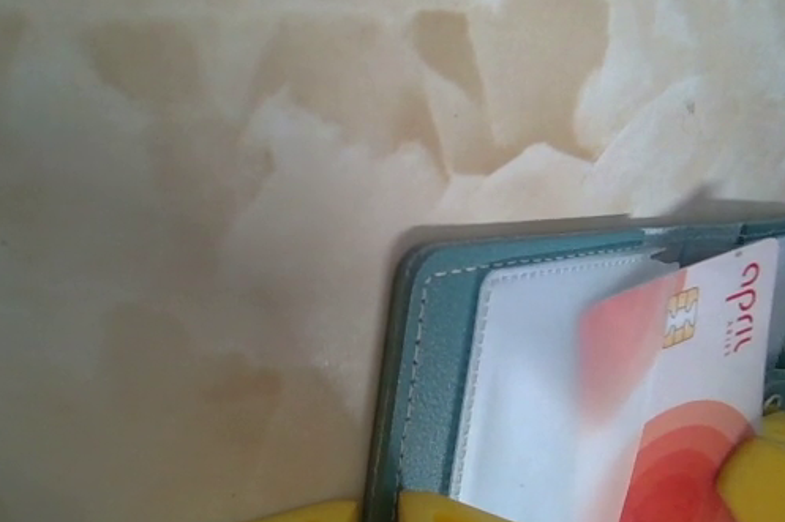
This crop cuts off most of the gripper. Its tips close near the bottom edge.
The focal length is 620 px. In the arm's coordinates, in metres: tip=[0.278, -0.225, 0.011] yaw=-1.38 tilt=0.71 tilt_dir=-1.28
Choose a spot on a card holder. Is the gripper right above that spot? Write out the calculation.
Card holder: at (428, 335)
Where the gripper would land: (372, 518)
Error right in the image ≈ 0.009 m
Error up in the image ≈ 0.029 m
Image right, in the arm's axes = (cos(yaw), sin(yaw)) = (cos(-1.38), sin(-1.38)) = (0.190, -0.982)
Image up, in the arm's axes = (-sin(yaw), cos(yaw)) = (0.982, 0.190)
Move = error right × image right + error up × image up = 0.009 × (0.190, -0.982) + 0.029 × (0.982, 0.190) = (0.030, -0.003) m
Target = tip + move = (0.278, -0.225) + (0.030, -0.003) = (0.308, -0.228) m
Length of the move = √(0.030² + (-0.003)²) = 0.030 m
Lined up (within 0.02 m)? 0.030 ≥ 0.02, so no
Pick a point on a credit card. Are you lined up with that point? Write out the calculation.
Credit card: at (662, 429)
Where the gripper would land: (372, 518)
Error right in the image ≈ 0.070 m
Error up in the image ≈ -0.008 m, after correcting for the viewing angle (in raw pixels, the point is above the landing spot)
Image right, in the arm's axes = (cos(yaw), sin(yaw)) = (cos(-1.38), sin(-1.38)) = (0.190, -0.982)
Image up, in the arm's axes = (-sin(yaw), cos(yaw)) = (0.982, 0.190)
Move = error right × image right + error up × image up = 0.070 × (0.190, -0.982) + (-0.008) × (0.982, 0.190) = (0.005, -0.070) m
Target = tip + move = (0.278, -0.225) + (0.005, -0.070) = (0.283, -0.295) m
Length of the move = √(0.005² + (-0.070)²) = 0.070 m
Lined up (within 0.02 m)? 0.070 ≥ 0.02, so no
